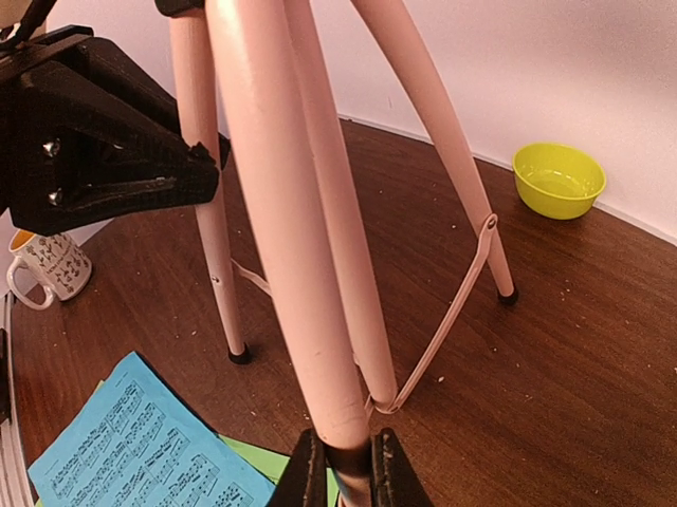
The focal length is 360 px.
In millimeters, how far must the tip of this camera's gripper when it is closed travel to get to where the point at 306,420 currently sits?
198

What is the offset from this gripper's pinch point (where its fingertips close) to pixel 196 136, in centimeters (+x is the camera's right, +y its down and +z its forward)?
(-5.5, -9.6, 2.5)

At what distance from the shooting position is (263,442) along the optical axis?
0.855ft

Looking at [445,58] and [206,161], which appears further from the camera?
[445,58]

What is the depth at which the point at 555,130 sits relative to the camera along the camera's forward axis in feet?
1.238

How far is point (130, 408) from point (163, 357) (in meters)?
0.067

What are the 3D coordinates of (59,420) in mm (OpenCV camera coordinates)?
(-329, 197, 291)

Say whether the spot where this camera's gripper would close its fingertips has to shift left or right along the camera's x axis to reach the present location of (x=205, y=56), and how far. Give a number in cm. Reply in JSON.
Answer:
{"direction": "left", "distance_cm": 4.8}

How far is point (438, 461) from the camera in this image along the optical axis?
22.6 centimetres

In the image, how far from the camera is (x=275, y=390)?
0.292m

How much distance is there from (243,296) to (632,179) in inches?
18.69

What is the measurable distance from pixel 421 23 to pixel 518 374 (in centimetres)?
44.8

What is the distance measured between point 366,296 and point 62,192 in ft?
0.424

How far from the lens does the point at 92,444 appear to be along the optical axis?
0.875 ft

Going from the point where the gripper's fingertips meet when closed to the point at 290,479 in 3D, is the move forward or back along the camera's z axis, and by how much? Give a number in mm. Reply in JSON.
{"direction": "back", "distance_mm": 28}

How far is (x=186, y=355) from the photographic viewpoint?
33.3 cm

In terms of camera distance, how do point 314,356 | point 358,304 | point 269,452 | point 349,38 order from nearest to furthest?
1. point 314,356
2. point 358,304
3. point 269,452
4. point 349,38

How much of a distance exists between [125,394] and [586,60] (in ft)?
1.999

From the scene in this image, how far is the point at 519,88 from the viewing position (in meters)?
0.380

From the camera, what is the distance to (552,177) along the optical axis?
38.6 cm

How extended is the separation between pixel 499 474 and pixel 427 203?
0.307m

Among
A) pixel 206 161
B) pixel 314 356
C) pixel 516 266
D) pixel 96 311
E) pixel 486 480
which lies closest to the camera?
pixel 314 356

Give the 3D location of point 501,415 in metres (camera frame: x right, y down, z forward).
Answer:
(0.122, 0.127, 0.238)

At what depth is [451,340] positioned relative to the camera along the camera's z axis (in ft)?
0.964

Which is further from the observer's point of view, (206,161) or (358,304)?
(358,304)

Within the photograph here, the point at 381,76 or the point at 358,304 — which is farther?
the point at 381,76

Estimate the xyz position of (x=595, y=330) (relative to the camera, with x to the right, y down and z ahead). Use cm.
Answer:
(22.6, 7.1, 26.3)
